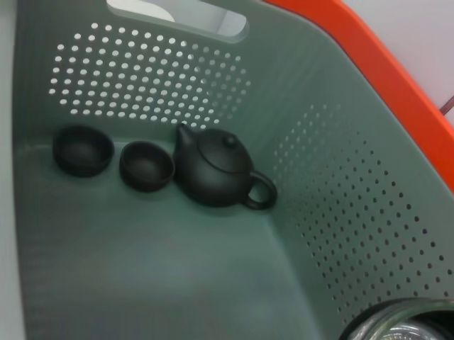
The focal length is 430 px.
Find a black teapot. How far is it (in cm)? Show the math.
Position in the image: (212, 170)
Edges: (174, 162), (262, 174)
Size in pixels = sqrt((262 - 174)^2 + (174 - 162)^2) = 89 px
Physical size ≈ 8.1 cm
Distance from the camera = focal length * physical size / size in pixels = 430 * 8.1 / 89 = 39.1 cm
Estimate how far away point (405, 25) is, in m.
0.342
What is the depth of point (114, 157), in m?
0.380
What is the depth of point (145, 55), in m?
0.339
